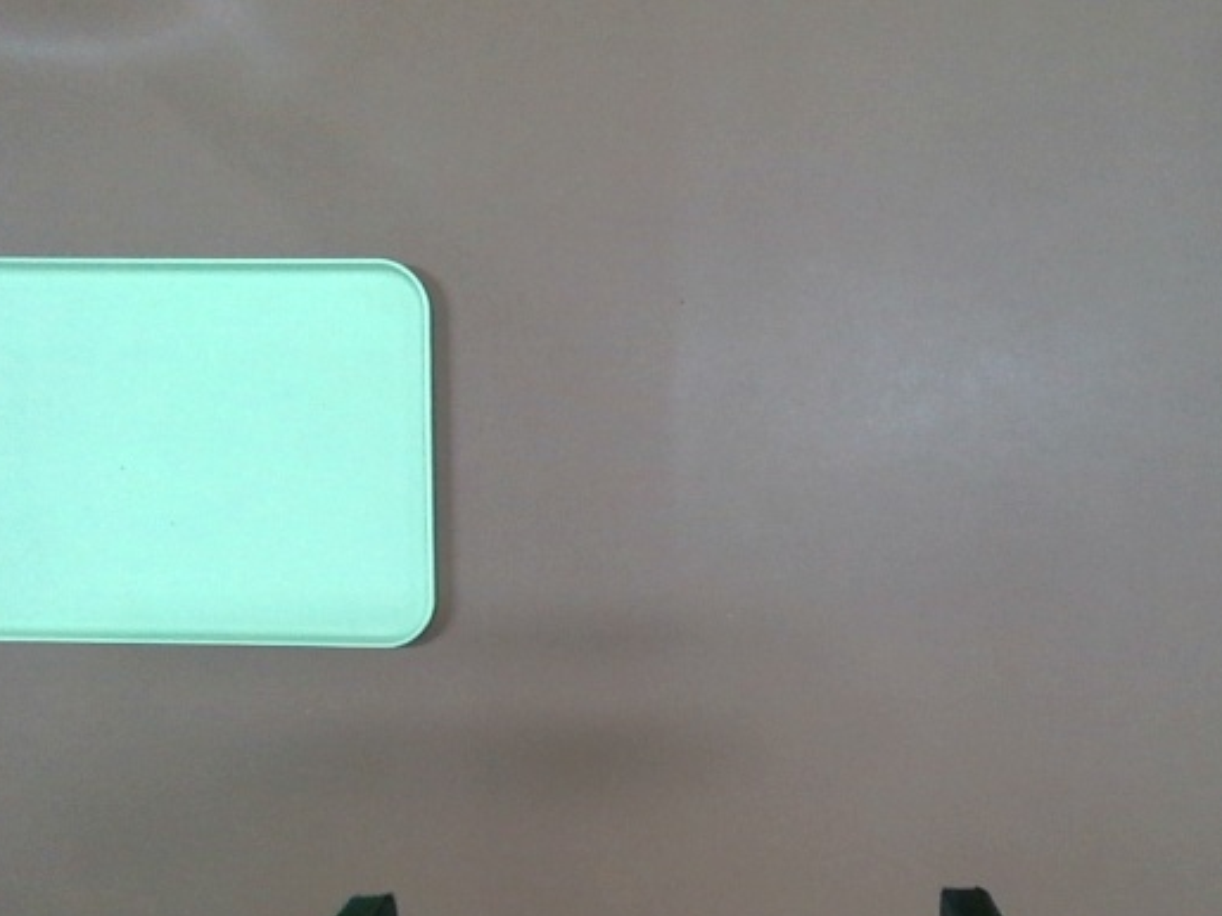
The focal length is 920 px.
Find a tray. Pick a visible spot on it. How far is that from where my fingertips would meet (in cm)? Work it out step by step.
Where the fingertips would meet: at (671, 905), depth ≈ 16.4 cm
Tray: at (200, 430), depth ≈ 63.7 cm
Forward = object depth - fingertip depth = 63.7 - 16.4 = 47.3 cm
Right of the fingertips ≈ -36.1 cm
Down from the fingertips ≈ -15.8 cm
Total distance = √(forward² + right² + down²) = √(47.3² + (-36.1)² + (-15.8)²) = 61.6 cm
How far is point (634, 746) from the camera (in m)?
0.65
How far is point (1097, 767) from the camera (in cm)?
64.1
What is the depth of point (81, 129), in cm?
62.4
